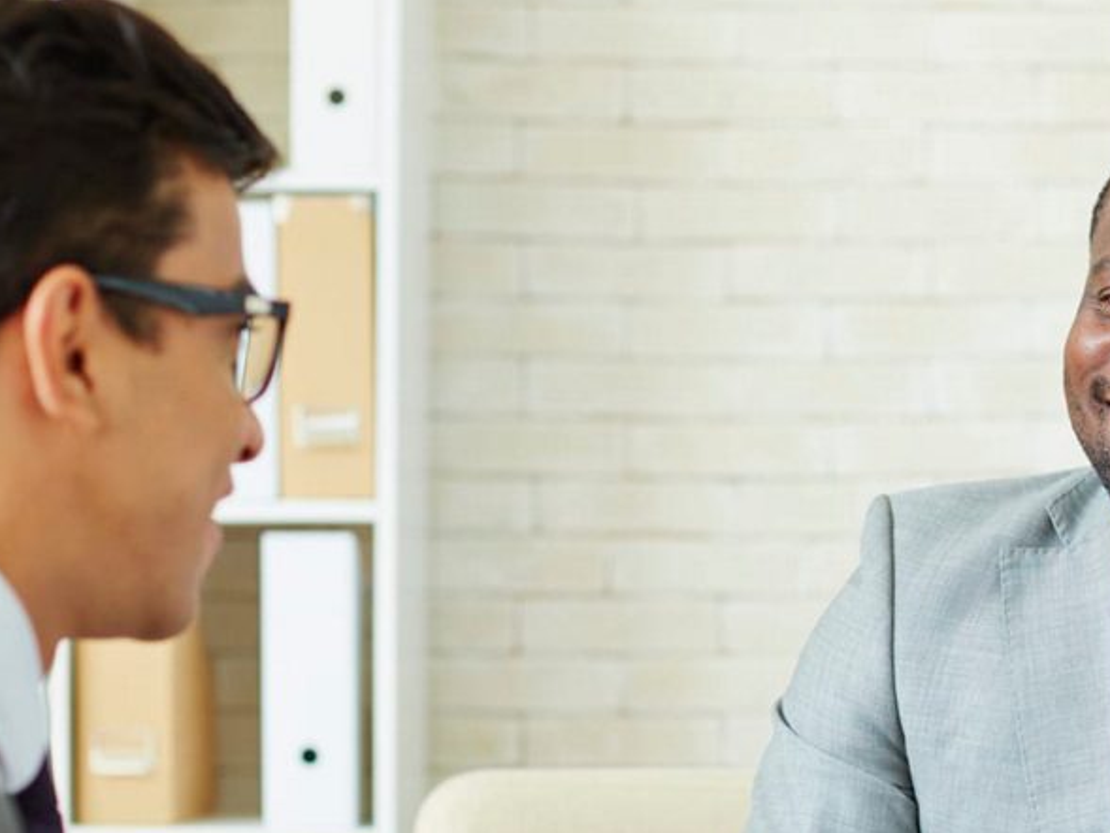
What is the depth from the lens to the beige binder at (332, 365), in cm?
286.5
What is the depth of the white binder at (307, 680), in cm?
288.7
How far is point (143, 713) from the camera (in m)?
2.881
